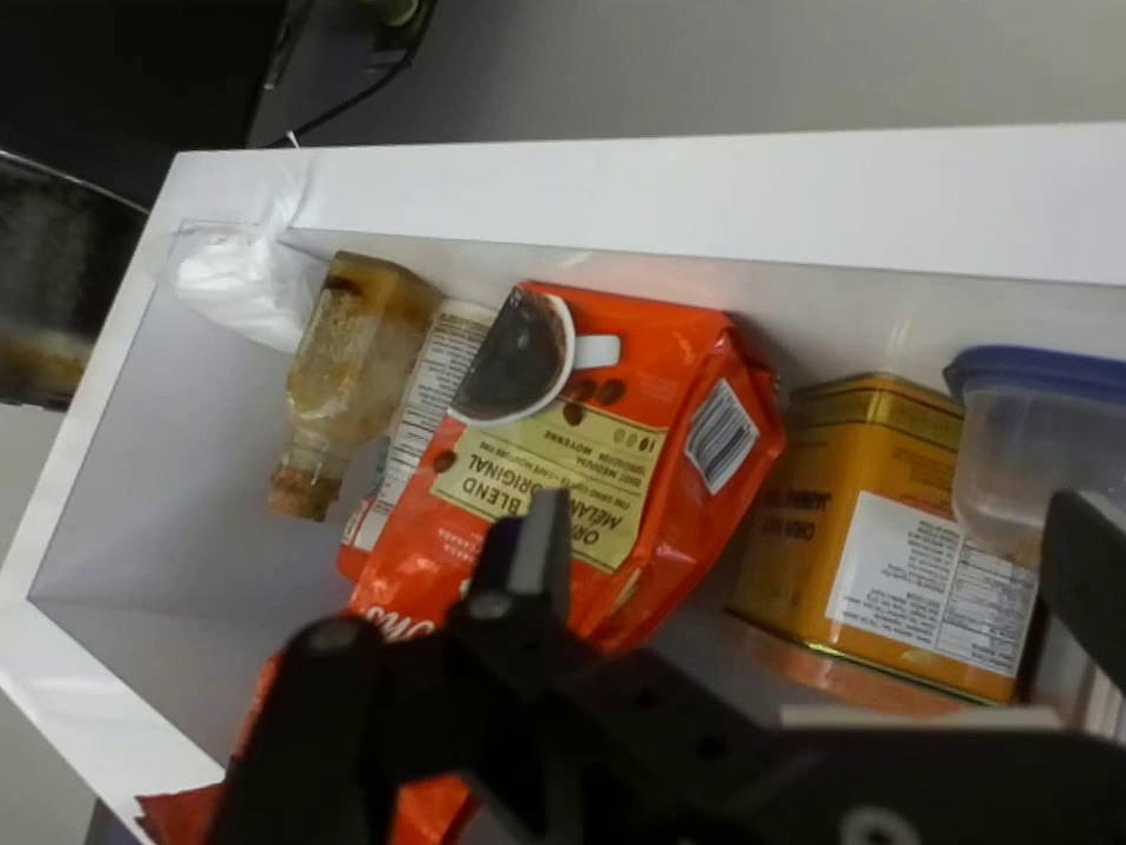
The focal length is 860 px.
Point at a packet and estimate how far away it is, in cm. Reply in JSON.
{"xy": [592, 439], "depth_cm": 29.9}
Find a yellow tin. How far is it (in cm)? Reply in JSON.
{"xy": [909, 470], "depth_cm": 30.3}
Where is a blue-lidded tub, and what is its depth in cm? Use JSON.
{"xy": [1073, 458], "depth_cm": 23.5}
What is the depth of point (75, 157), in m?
0.475
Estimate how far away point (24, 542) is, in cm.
43.2
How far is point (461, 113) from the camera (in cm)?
71.3
